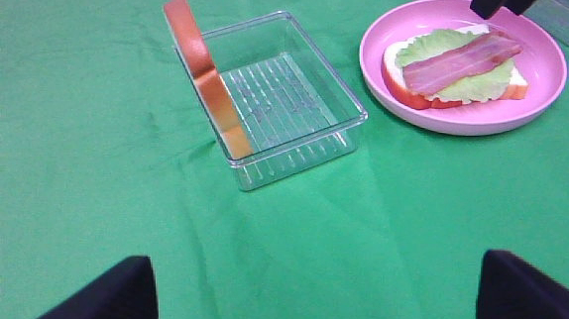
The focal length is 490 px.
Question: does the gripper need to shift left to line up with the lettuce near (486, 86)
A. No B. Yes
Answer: A. No

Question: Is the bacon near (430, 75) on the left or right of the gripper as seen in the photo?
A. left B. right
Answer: B. right

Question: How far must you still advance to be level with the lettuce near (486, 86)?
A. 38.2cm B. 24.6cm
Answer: A. 38.2cm

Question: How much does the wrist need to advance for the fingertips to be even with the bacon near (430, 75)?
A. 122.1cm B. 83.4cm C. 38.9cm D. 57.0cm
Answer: C. 38.9cm

